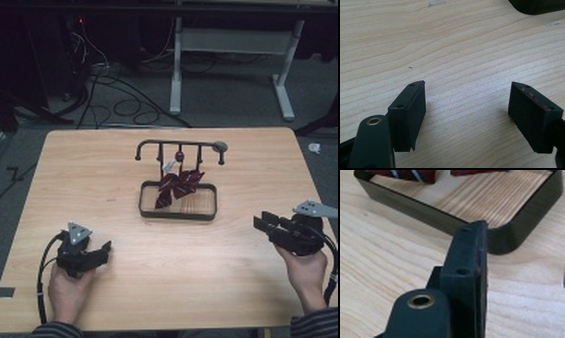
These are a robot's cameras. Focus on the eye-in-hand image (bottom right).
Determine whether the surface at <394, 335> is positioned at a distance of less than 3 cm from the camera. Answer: no
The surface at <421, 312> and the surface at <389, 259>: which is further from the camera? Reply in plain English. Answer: The surface at <389, 259> lies farther out.
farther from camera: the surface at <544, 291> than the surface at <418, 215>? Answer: no
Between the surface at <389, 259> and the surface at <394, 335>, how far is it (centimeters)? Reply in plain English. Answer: I'd say 23.5 cm.
